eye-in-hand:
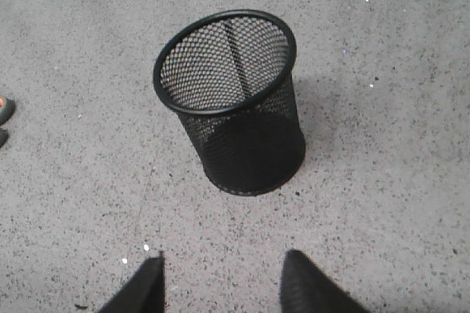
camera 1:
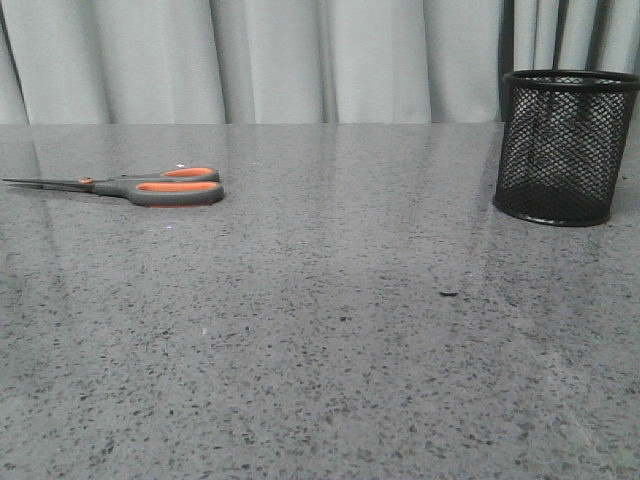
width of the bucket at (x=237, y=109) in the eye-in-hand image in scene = 80 mm.
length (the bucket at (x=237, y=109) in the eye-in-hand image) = 126 mm.
